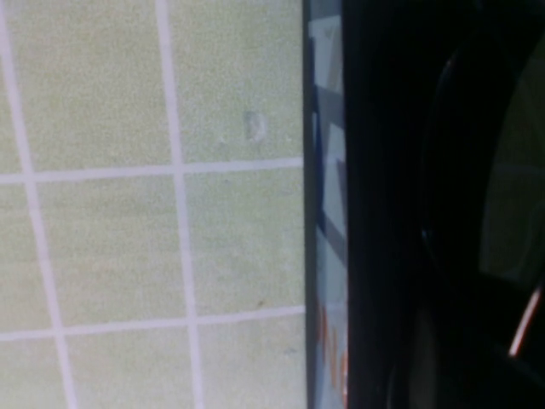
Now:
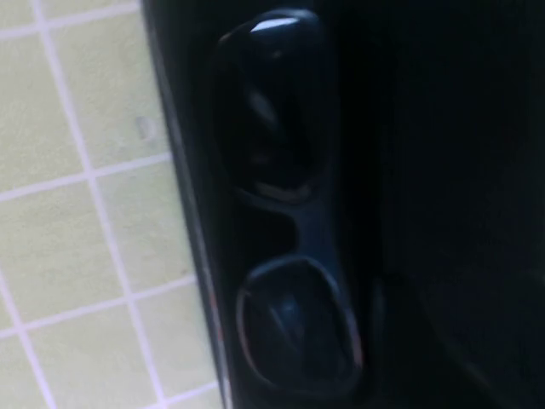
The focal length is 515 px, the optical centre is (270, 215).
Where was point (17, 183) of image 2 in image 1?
[92, 164]
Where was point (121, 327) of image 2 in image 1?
[174, 352]
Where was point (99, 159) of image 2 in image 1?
[192, 153]
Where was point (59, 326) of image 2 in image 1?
[104, 338]
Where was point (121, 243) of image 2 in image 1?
[196, 256]
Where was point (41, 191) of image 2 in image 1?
[117, 178]
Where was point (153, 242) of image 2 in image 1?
[233, 262]
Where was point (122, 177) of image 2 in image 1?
[214, 179]
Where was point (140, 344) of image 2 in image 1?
[192, 376]
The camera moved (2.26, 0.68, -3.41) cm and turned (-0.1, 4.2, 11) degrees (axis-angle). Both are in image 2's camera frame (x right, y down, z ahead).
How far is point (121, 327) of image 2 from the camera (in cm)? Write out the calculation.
Same point in image 1: (174, 352)
Lens distortion: small
Without the rotation = (174, 352) rotated by (0.1, -4.2, -11) degrees = (163, 373)
Parallax in y = 373 - 327 = 46 px
Pixels from centre = 373 - 215 = 158 px
Depth = (focal length · move down - pixels from centre · move ahead) / parallax = (515 · 0.68 - 158 · (-3.41)) / 46 = (350.2 - (-538.78)) / 46 = 888.98 / 46 = 19.3 cm
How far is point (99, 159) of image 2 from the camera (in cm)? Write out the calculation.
Same point in image 1: (192, 153)
Lens distortion: small
Without the rotation = (192, 153) rotated by (0.1, -4.2, -11) degrees = (142, 171)
Parallax in x = 142 - 99 = 43 px
Pixels from centre = 142 - 270 = -128 px
Depth = (focal length · move right - pixels from centre · move ahead) / parallax = (515 · 2.26 - (-128) · (-3.41)) / 43 = (1163.9 - 436.48) / 43 = 727.42 / 43 = 16.9 cm
